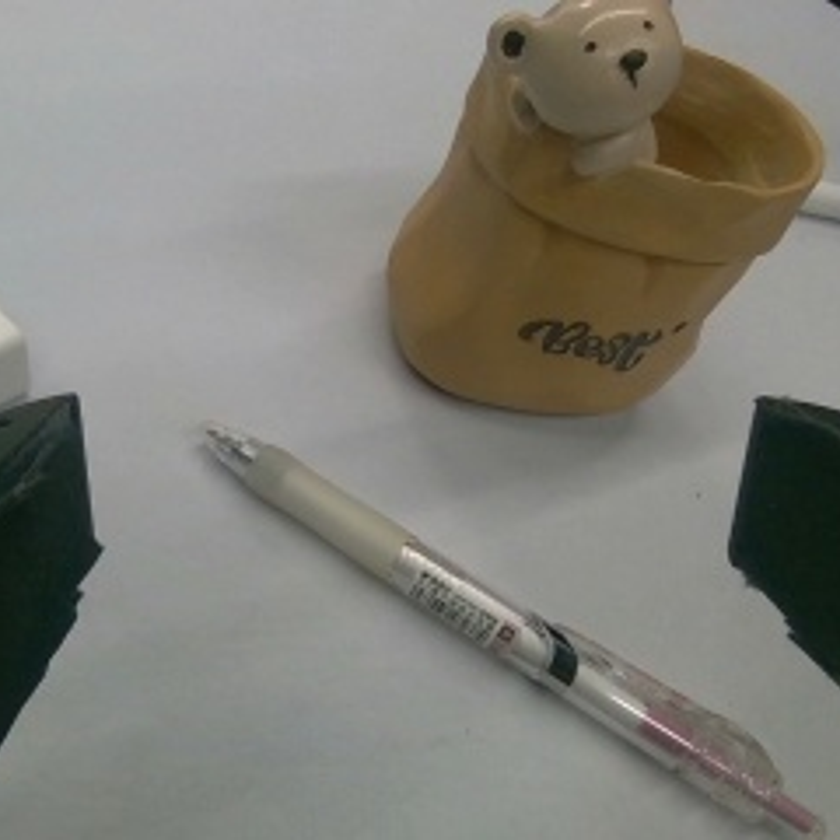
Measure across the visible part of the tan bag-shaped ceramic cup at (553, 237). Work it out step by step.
Physical size: about 10.6 cm
Opposite edges: (438, 386), (700, 49)
Size in the image = sqrt((700 - 438)^2 + (386 - 49)^2) = 427 px
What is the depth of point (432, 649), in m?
0.160
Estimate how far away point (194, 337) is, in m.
0.201
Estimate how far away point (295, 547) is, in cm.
16.9
